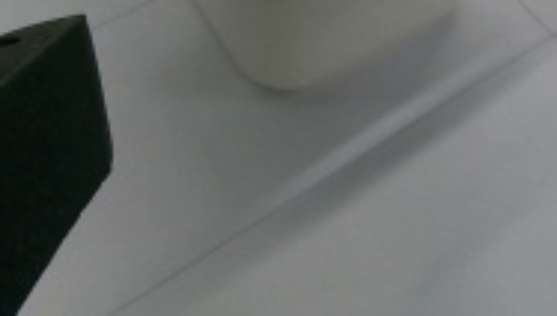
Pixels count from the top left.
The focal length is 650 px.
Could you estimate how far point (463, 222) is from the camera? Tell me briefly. Somewhere near 19.4cm.
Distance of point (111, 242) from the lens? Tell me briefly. 20.1cm or so.
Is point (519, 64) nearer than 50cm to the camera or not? Yes.
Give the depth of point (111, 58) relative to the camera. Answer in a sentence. The depth is 22.8cm.
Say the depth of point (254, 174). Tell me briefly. 20.6cm.
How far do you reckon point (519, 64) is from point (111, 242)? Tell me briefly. Around 14.3cm.
